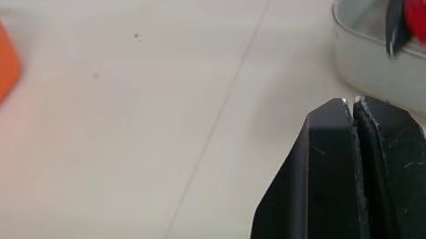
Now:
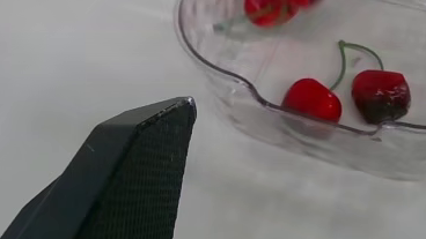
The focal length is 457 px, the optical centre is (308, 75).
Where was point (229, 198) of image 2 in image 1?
out of view
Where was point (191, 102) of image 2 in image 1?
on the gripper
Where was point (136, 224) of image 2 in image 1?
on the gripper
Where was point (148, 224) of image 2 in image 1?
on the gripper
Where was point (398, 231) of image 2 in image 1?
out of view
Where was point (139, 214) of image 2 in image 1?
on the gripper
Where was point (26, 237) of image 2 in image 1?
on the gripper
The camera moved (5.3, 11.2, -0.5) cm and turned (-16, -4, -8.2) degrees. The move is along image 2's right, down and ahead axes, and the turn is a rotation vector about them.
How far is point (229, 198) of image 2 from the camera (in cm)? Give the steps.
Match in image 1: out of view, so can't triangulate
Depth ≈ 22.9 cm
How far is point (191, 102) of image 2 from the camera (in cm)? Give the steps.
Match in image 1: it moves with the camera, so can't triangulate
Depth ≈ 9.8 cm
